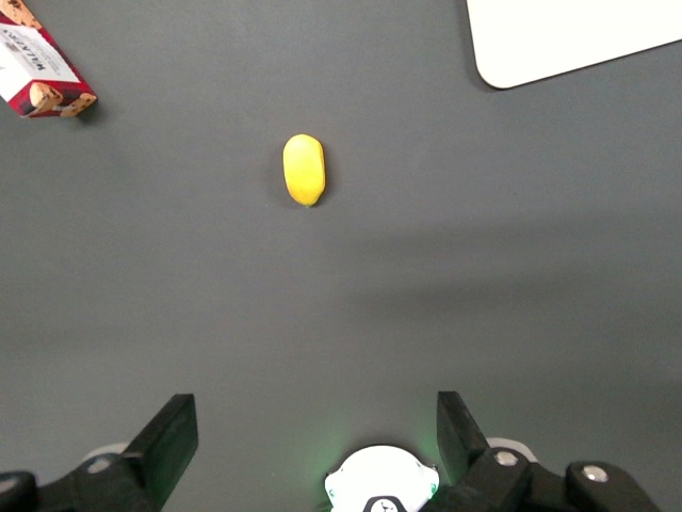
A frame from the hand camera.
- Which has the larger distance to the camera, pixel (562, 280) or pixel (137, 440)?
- pixel (562, 280)
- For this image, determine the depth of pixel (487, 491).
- 3.5 inches
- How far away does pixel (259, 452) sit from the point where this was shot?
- 24.1 inches
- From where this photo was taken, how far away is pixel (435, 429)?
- 22.8 inches
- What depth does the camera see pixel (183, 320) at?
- 21.1 inches
